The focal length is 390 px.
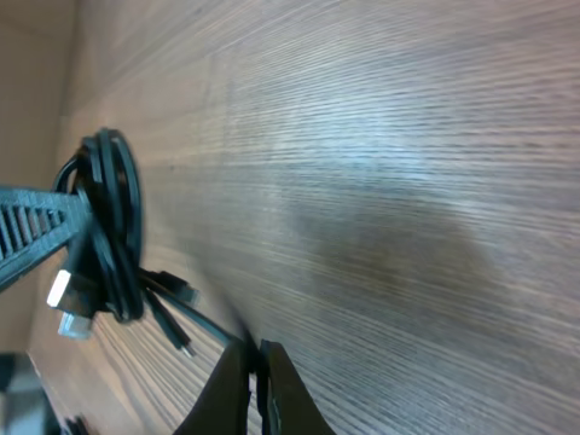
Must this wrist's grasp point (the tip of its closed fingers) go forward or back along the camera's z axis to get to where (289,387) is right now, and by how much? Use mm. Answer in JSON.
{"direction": "back", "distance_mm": 26}

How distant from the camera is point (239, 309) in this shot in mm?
285

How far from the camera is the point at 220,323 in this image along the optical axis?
29.9 cm

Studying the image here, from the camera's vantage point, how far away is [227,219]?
1.008 feet

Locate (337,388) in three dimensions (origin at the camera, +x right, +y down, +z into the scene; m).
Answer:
(0.026, 0.093, 0.216)

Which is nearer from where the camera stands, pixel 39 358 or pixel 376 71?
pixel 376 71

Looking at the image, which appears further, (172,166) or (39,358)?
(39,358)

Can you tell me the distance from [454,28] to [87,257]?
21.0cm

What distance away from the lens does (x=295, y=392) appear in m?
0.068

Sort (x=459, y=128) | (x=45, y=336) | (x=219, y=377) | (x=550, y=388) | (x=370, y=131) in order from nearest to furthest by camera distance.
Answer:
(x=219, y=377), (x=550, y=388), (x=459, y=128), (x=370, y=131), (x=45, y=336)

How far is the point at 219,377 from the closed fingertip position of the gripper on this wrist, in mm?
24

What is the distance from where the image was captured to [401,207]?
0.200 metres

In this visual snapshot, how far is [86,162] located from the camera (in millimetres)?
199

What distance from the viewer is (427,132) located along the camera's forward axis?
19.5cm

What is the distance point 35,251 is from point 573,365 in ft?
0.754

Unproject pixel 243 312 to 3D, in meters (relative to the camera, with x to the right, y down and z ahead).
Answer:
(-0.034, 0.068, 0.281)

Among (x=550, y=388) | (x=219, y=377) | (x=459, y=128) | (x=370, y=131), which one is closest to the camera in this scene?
(x=219, y=377)

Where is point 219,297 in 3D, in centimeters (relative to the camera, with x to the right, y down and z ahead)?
(-5.6, 6.3, 30.4)

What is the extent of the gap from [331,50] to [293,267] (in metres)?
0.138

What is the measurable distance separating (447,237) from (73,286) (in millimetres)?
177

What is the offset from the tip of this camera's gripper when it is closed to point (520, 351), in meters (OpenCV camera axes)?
(0.096, 0.017, 0.063)

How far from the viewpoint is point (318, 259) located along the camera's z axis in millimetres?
236

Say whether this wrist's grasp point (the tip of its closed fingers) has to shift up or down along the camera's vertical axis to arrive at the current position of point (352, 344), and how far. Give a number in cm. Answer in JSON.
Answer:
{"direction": "down", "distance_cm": 3.3}

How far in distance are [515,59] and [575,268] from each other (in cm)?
8.7

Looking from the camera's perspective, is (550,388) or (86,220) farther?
(86,220)

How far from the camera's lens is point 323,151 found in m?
0.242

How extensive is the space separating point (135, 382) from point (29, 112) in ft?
2.147
